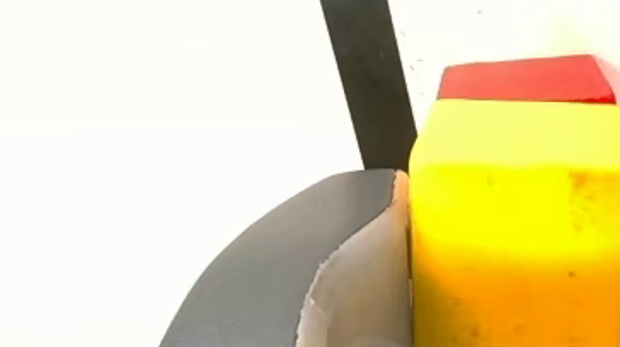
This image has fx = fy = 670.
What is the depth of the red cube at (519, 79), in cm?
16.6
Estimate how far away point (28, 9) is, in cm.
19.0
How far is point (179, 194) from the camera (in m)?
0.213
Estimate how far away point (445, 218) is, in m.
0.107
